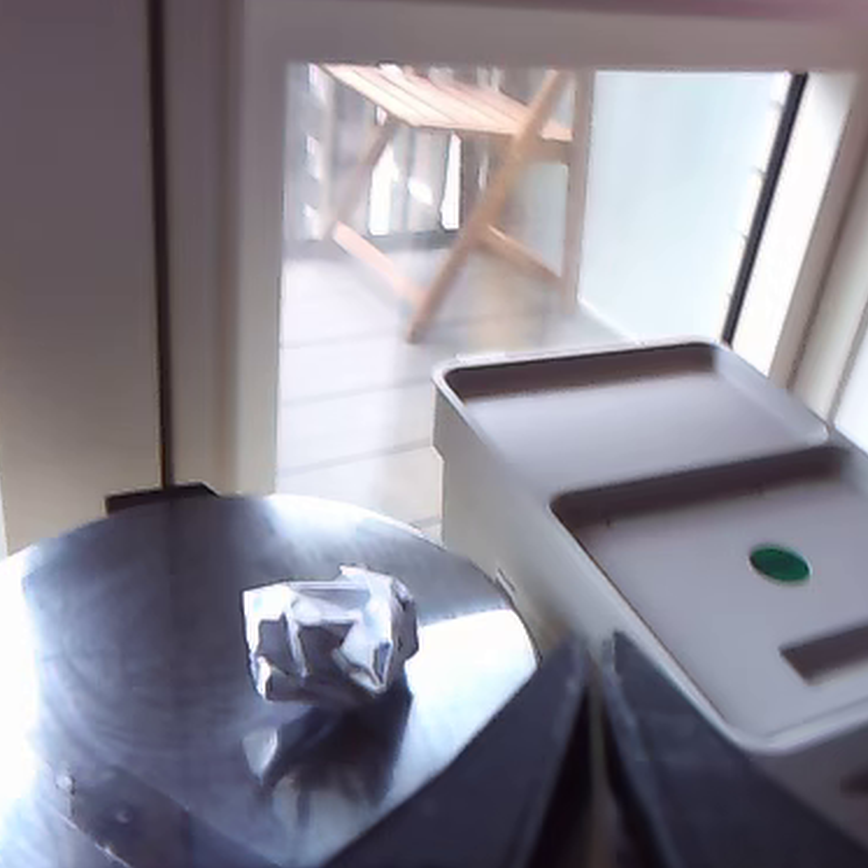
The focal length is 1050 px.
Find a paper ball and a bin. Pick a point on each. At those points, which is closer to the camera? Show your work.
Paper ball: pixel (331, 638), depth ≈ 44.6 cm
Bin: pixel (729, 659), depth ≈ 51.7 cm
Comparison: 44.6 < 51.7
Answer: paper ball
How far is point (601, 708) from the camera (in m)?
0.115
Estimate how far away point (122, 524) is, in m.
0.554
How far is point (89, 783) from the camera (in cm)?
41.4
